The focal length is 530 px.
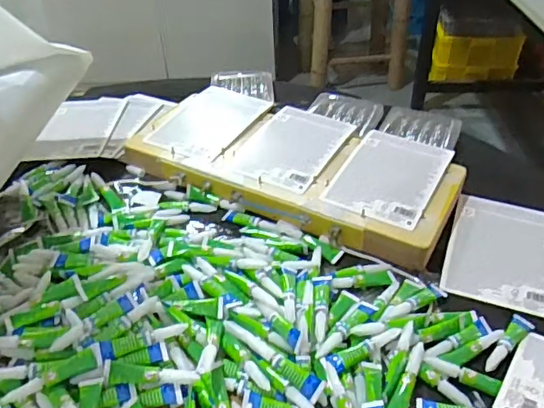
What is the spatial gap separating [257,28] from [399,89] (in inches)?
28.41

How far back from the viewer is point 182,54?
245.9 cm

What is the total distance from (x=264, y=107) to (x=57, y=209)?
319mm

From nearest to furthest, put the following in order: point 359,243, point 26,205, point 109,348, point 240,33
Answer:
point 109,348
point 359,243
point 26,205
point 240,33

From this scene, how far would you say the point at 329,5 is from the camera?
2251mm

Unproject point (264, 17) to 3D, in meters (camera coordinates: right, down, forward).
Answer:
(-0.035, -0.838, 2.376)

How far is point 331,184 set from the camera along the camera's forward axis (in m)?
0.638

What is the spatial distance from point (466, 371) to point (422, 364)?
3.7cm

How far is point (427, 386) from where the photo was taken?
0.470 meters

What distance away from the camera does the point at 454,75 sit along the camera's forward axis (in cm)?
251.5

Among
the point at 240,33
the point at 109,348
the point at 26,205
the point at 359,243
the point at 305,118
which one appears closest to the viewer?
the point at 109,348

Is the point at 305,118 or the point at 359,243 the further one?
the point at 305,118

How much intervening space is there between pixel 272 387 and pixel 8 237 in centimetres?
37.5

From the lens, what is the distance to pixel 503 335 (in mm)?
502

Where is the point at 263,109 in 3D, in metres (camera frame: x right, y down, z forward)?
(-0.012, -0.139, 0.775)

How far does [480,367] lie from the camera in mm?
479

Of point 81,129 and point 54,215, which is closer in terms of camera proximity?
point 54,215

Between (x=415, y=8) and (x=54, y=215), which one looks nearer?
(x=54, y=215)

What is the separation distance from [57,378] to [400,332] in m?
0.303

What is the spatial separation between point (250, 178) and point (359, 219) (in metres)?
0.146

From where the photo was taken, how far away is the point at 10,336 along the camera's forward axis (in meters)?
0.478

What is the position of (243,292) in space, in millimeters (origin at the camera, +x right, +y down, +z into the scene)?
(-28, 89, 530)

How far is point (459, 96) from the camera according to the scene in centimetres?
263.5
